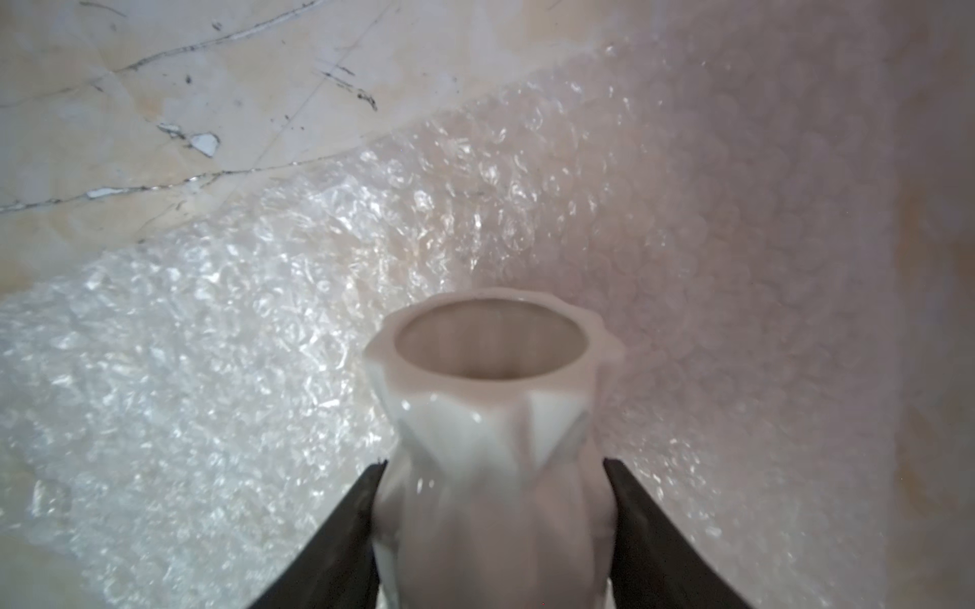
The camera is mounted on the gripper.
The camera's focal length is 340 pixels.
Robot, how far forward along the gripper's axis is the bubble wrap at (211,369) from your fingertips? Round it.
3 centimetres.
teleop check: sideways distance from claw to the bubble wrap at (211,369)? Round it.
Left 9 centimetres.
